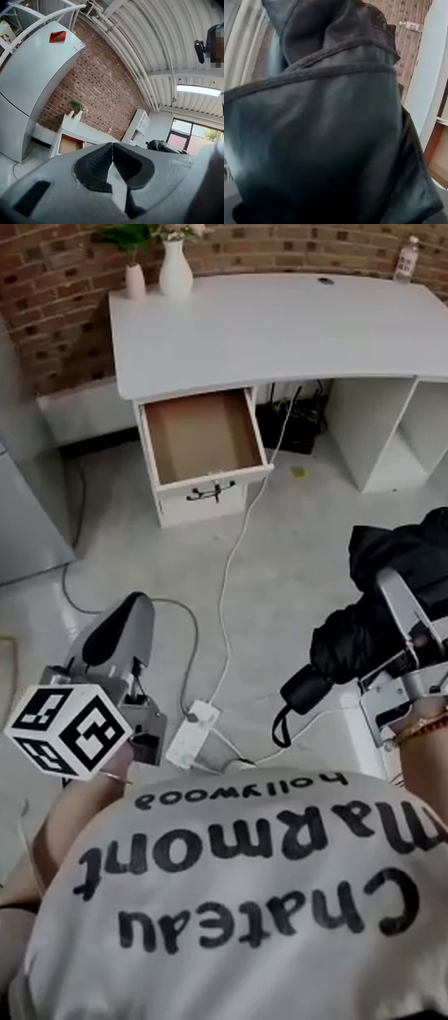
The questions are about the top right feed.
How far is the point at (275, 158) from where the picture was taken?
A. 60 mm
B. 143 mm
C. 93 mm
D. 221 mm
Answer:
A. 60 mm
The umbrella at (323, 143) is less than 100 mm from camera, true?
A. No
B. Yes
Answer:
B. Yes
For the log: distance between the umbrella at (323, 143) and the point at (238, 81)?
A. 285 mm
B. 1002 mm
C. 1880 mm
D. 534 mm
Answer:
C. 1880 mm
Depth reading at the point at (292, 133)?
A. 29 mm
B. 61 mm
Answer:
B. 61 mm
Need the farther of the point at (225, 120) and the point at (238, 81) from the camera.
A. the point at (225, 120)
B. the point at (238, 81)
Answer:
B. the point at (238, 81)
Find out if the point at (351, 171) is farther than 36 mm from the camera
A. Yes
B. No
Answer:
A. Yes
